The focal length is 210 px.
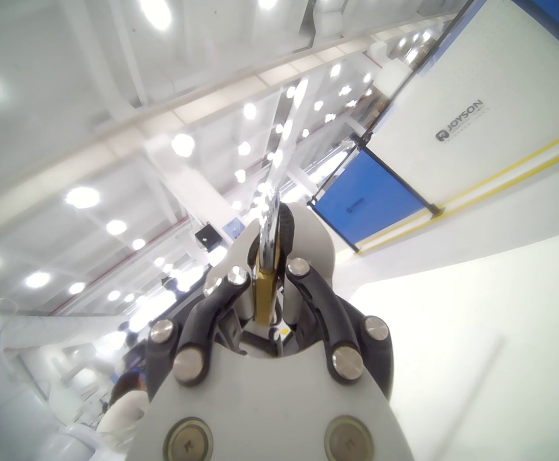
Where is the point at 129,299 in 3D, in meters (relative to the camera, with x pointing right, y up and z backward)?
(-3.681, -1.983, -5.343)

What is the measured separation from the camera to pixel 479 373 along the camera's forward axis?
224 millimetres

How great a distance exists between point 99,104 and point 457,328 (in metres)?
3.259

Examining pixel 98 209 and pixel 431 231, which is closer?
pixel 431 231

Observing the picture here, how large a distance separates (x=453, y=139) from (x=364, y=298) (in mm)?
1867

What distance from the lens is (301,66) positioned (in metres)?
3.262

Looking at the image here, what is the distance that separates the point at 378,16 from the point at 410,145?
4206 millimetres

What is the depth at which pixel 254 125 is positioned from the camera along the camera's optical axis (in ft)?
12.816

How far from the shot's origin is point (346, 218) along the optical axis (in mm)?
3167

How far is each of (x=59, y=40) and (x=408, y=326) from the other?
300.5cm

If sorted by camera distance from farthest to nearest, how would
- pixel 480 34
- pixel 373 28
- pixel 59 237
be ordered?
pixel 373 28 → pixel 59 237 → pixel 480 34

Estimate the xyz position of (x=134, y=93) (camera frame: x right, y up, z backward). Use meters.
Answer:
(-1.609, 1.514, -2.389)

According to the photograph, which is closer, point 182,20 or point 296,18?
point 182,20

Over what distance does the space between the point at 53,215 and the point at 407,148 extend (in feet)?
13.763

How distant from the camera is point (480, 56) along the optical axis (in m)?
1.231

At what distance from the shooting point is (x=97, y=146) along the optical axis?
219.0cm

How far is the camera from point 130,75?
222.3 centimetres

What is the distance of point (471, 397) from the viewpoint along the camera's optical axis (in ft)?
0.686

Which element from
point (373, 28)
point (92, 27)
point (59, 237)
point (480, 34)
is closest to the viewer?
point (480, 34)

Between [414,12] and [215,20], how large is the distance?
531.7 centimetres

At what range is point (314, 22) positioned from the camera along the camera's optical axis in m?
3.452

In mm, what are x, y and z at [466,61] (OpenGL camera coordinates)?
(1355, 1116, -1303)

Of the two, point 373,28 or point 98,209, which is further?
point 373,28
